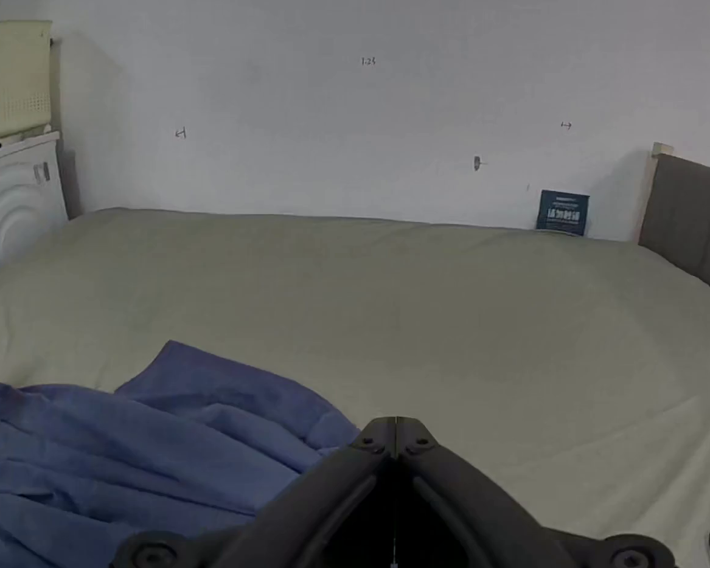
(1) Estimate, in the real 3D scene, the distance from pixel x=322, y=221 to pixel x=630, y=309. Measure in cm.
Solution: 81.3
(2) From the viewpoint of this shot, is pixel x=630, y=309 under 20 centimetres away? Yes or no?
Solution: No
(3) Give me the range from the camera to pixel x=224, y=243. Measure in cm.
Solution: 82.4
(4) So how much further back is pixel x=121, y=75 than pixel x=602, y=273, then? Measure in cm.
Solution: 29.4
(5) How far is pixel x=149, y=515 from where the picture was taken? Measure in cm.
Solution: 22.8
(6) I need the actual distance from pixel x=149, y=515 to pixel x=255, y=476, not the on-screen one. Measure in cm.
Solution: 11.2
(7) I'd like the distance from the camera to pixel x=322, y=221. Measure in cm.
Solution: 99.1
(8) How far is pixel x=255, y=476 from where the picture was taken? Measure in cm.
Solution: 25.9
